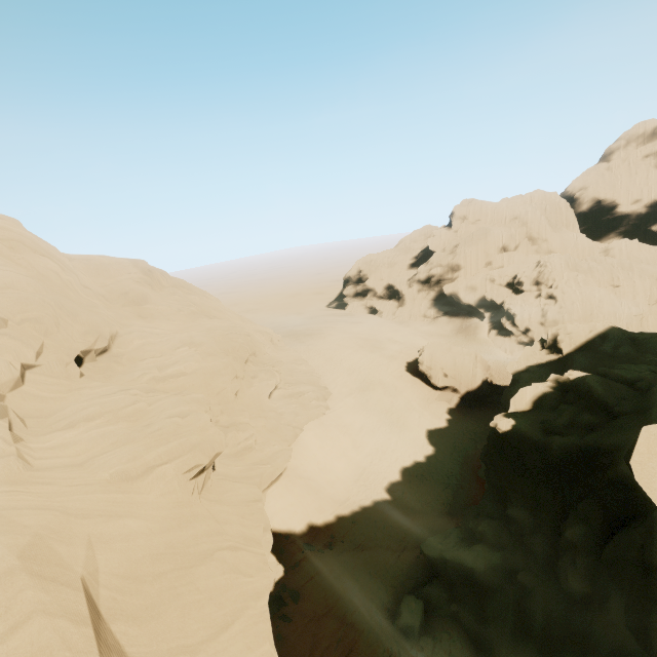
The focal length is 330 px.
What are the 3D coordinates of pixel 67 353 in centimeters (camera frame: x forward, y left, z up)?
(1750, 1392, -134)

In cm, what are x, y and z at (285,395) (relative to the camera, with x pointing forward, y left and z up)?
(3381, 439, -692)

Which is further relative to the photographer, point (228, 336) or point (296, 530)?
point (228, 336)

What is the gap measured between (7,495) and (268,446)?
16932mm

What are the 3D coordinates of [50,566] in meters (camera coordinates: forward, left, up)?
(7.45, 6.30, -5.39)

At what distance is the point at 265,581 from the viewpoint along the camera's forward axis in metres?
13.5

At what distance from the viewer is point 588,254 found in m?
71.7

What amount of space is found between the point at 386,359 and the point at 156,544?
139ft

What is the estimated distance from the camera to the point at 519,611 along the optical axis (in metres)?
15.1

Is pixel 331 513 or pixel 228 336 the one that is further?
pixel 228 336

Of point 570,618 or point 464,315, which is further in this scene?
point 464,315

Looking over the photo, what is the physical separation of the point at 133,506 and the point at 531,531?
18426 millimetres

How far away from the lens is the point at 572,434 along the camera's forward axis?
17.4 m

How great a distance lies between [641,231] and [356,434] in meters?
91.3

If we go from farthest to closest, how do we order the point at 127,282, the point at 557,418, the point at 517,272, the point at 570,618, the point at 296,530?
1. the point at 517,272
2. the point at 127,282
3. the point at 296,530
4. the point at 557,418
5. the point at 570,618

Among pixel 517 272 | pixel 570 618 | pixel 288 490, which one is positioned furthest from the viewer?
pixel 517 272

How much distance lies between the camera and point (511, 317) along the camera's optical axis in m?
57.9

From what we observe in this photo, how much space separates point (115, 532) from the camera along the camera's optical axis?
10.4 metres

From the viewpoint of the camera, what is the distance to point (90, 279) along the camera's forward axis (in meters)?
26.2

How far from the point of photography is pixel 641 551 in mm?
10375

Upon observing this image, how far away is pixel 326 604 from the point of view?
17.4 m

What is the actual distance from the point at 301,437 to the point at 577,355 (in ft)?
86.4

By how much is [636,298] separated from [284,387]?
65.4 m
